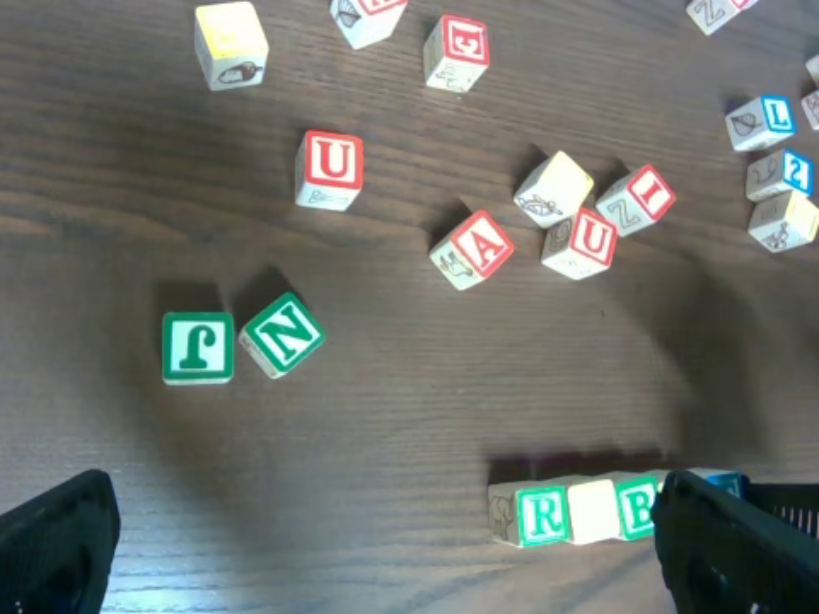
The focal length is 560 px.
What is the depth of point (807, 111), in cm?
47.4
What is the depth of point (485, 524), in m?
0.31
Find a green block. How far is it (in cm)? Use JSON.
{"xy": [197, 333], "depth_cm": 24.9}
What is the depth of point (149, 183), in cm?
28.5
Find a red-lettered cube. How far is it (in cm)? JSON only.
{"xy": [330, 171], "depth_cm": 28.5}
